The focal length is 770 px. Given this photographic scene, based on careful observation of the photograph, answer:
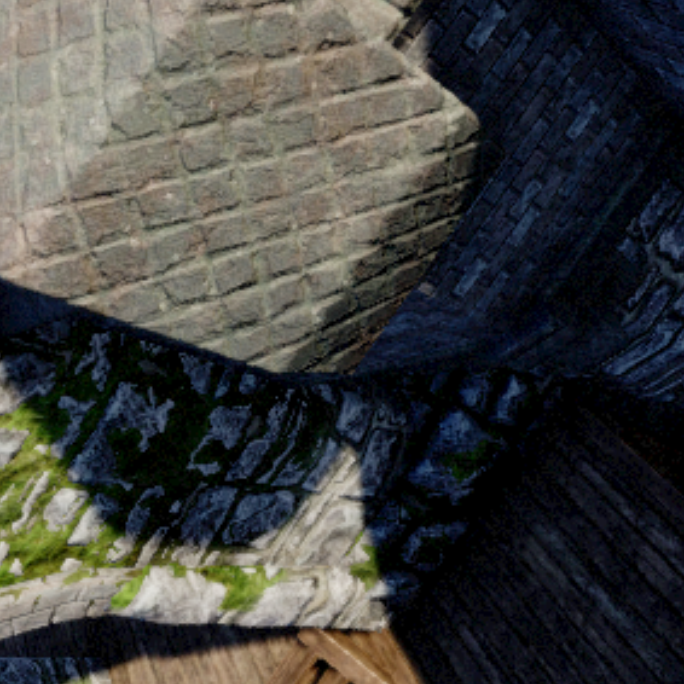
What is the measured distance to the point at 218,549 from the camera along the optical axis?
6662mm

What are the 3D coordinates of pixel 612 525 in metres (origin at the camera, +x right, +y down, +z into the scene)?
(2.28, 1.47, 6.61)

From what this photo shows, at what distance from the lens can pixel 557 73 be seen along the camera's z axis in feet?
12.5

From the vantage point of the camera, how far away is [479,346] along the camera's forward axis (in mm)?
5000

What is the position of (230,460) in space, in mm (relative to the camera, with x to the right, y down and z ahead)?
(-785, 812, 6163)

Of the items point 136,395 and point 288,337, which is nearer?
point 288,337

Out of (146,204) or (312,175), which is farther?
(312,175)

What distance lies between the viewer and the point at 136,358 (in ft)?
17.6

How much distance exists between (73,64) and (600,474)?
5.67m

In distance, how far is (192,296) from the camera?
115 inches

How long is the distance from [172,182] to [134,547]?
417 cm

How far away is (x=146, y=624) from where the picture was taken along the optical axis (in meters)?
9.73

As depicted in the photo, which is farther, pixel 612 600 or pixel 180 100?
pixel 612 600

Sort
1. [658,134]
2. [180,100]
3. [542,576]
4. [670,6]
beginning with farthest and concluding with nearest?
[542,576]
[658,134]
[670,6]
[180,100]

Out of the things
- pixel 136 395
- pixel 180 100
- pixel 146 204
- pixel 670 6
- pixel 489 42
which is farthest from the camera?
pixel 136 395

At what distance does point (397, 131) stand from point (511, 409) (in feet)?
15.1

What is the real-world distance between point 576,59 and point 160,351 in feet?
10.9

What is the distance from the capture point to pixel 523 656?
6.93 metres

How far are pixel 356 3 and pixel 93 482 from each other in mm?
3838

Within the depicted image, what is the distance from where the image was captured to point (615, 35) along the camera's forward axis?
364cm

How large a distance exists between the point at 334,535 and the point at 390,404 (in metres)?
1.23

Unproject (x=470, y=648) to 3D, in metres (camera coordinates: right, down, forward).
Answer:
(1.17, 2.59, 7.31)

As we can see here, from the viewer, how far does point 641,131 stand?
4359 millimetres
